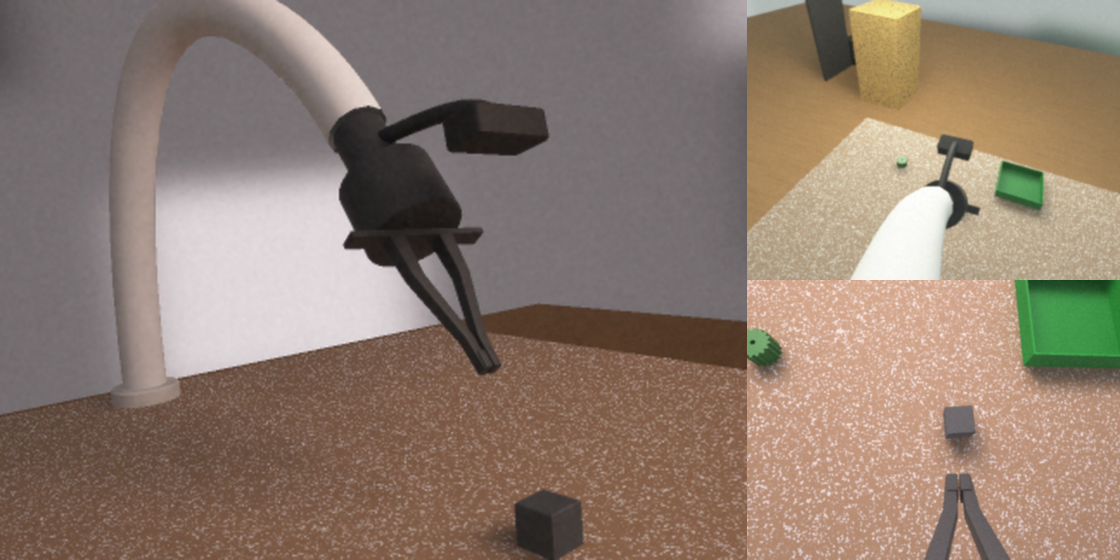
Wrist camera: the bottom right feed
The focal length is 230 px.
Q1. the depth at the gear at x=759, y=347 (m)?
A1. 0.258 m

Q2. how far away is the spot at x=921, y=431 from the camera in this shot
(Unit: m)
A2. 0.264 m

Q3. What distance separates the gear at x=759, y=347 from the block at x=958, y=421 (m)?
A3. 0.232 m

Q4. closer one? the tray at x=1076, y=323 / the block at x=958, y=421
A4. The block

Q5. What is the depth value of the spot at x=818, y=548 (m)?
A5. 0.234 m

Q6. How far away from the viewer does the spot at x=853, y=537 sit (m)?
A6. 0.237 m

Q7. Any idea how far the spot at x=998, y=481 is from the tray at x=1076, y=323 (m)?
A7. 0.239 m

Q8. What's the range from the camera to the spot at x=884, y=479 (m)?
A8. 0.251 m

